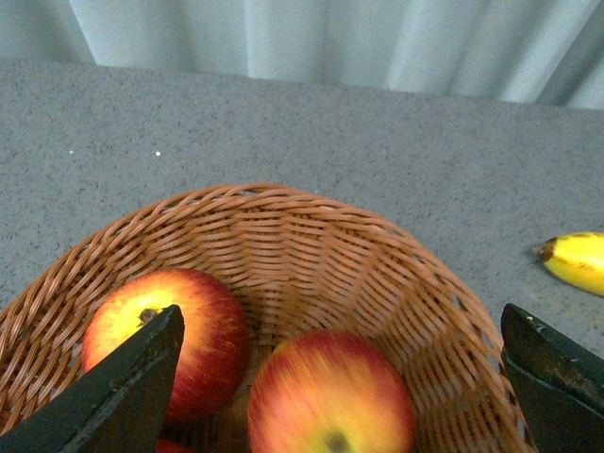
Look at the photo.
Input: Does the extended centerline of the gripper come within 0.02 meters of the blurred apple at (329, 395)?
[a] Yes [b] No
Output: b
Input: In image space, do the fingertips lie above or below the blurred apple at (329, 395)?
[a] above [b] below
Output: a
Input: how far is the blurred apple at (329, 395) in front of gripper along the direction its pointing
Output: 0.010 meters
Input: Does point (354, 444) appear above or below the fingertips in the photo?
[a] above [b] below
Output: b
